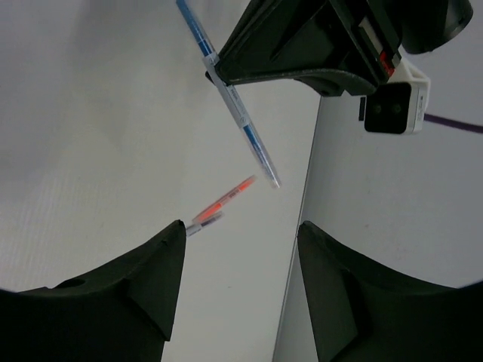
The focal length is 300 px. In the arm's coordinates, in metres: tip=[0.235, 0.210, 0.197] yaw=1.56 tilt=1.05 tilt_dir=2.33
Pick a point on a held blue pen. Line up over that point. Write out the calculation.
Held blue pen: pixel (234, 105)
Going straight down, the gripper lands at: (63, 178)
Offset right in the image ≈ 0.037 m
Offset up in the image ≈ 0.062 m
Image right, in the arm's axes = (cos(yaw), sin(yaw)) = (cos(1.56), sin(1.56)) = (0.011, 1.000)
Image up, in the arm's axes = (-sin(yaw), cos(yaw)) = (-1.000, 0.011)
Move = offset right × image right + offset up × image up = 0.037 × (0.011, 1.000) + 0.062 × (-1.000, 0.011) = (-0.062, 0.038) m
Target = tip + move = (0.235, 0.210) + (-0.062, 0.038) = (0.173, 0.248) m
Length of the move = √((-0.062)² + 0.038²) = 0.073 m
Lined up before moving (within 0.02 m)? 0.073 ≥ 0.02, so no
